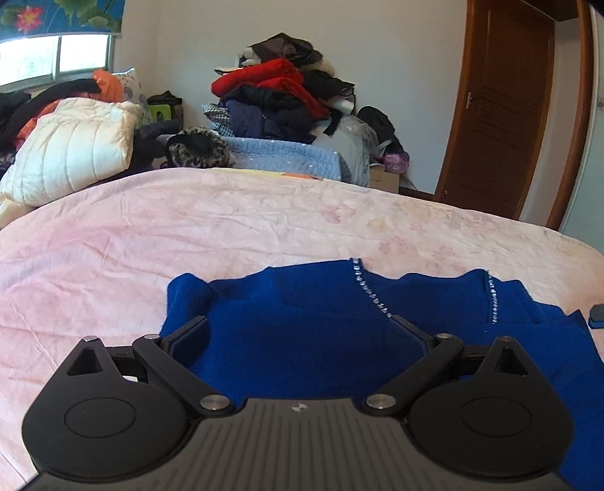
Input: Which of the two, the point at (526, 238) or the blue garment @ (321, 321), is further from the camera?
Output: the point at (526, 238)
Input: How far does the point at (147, 204) lie from the point of view of this shot? Round it.
Output: 39 cm
Input: What distance is the point at (328, 93) from the camera at? Round it.
Output: 157 cm
Input: Tell me the distance from the camera to the point at (439, 192). Round it.
Output: 218 cm
Input: Give me the depth of the point at (259, 19). Round it.
Output: 174 cm
